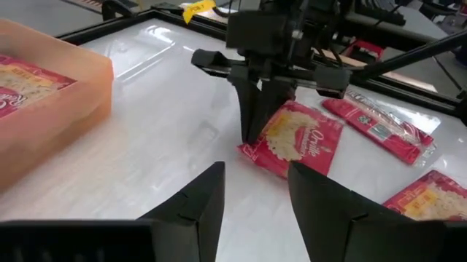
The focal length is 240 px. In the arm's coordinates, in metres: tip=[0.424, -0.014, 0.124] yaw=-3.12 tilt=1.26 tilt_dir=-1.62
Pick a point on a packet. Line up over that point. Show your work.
Packet: pixel (299, 137)
Going straight down, the gripper lands: below the image
Gap right in the image ≈ 0.098 m
Gap up in the image ≈ 0.170 m
Image right, in the arm's axes = (cos(yaw), sin(yaw)) = (cos(-3.12), sin(-3.12)) = (-1.000, -0.022)
Image up, in the arm's axes = (-sin(yaw), cos(yaw)) = (0.022, -1.000)
Move = gap right × image right + gap up × image up = 0.098 × (-1.000, -0.022) + 0.170 × (0.022, -1.000) = (-0.094, -0.172) m
Goal = tip + move = (0.424, -0.014) + (-0.094, -0.172) = (0.330, -0.186) m
Distance to move = √((-0.094)² + (-0.172)²) = 0.196 m
Lined up before the move (within 0.02 m)? 0.196 ≥ 0.02, so no
